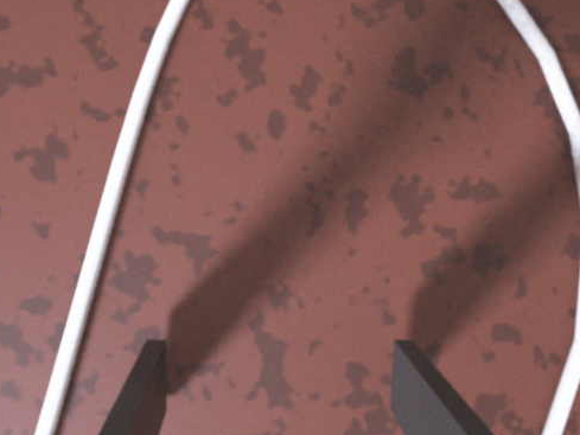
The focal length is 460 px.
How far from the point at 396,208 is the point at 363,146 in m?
0.021

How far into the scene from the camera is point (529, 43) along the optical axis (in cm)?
14.5

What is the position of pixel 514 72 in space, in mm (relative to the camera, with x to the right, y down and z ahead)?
(69, -45, 146)

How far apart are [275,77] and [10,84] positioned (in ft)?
0.245

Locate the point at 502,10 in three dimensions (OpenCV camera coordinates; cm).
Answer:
(6.5, -6.4, 14.6)

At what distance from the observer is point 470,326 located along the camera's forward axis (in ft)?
0.464

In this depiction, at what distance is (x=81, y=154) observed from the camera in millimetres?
124

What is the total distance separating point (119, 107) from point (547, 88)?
0.130 m

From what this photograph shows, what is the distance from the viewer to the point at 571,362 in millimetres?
143

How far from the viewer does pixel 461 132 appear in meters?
0.143

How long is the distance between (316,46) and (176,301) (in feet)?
0.278

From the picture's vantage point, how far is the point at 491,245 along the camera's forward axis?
0.143 m

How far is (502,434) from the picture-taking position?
142mm

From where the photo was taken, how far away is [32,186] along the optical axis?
122mm

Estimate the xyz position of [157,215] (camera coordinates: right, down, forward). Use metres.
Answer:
(-0.038, -0.001, 0.127)

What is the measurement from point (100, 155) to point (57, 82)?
0.078 ft

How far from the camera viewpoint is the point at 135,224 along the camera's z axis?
0.126 m
